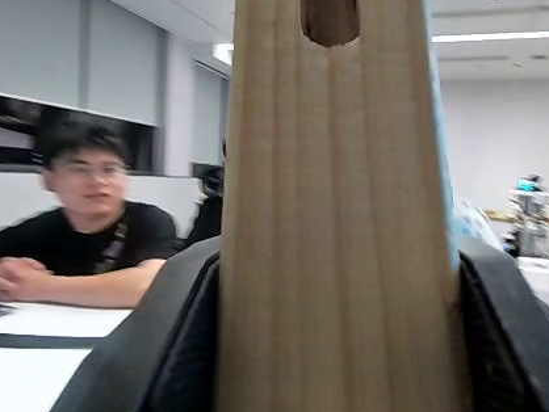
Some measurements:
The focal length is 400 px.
pixel 24,284 camera depth (centimetres):
98.0
pixel 360,294 distance from viewpoint (centimetres):
7.0
pixel 397,22 z distance from camera (centimetres):
8.3
pixel 288,259 z distance from camera (centimetres):
7.4
estimated 3D distance, pixel 360,294 to pixel 470,280 (centimetres):
2.0
